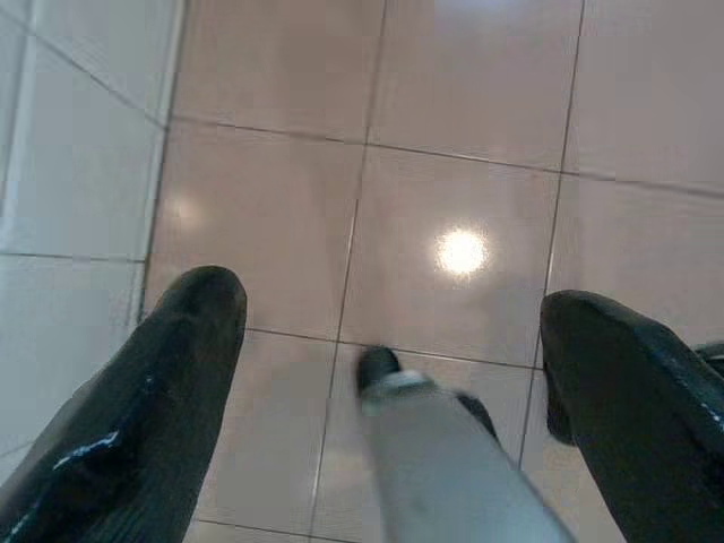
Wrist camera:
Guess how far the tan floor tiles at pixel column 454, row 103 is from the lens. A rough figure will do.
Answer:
65 centimetres.
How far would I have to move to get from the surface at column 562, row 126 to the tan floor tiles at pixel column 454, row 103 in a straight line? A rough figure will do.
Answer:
16 centimetres.
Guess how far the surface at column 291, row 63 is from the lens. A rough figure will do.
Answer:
64 centimetres.
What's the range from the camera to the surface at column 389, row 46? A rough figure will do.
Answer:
65 centimetres.
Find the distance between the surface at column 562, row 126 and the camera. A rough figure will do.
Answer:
65 centimetres.
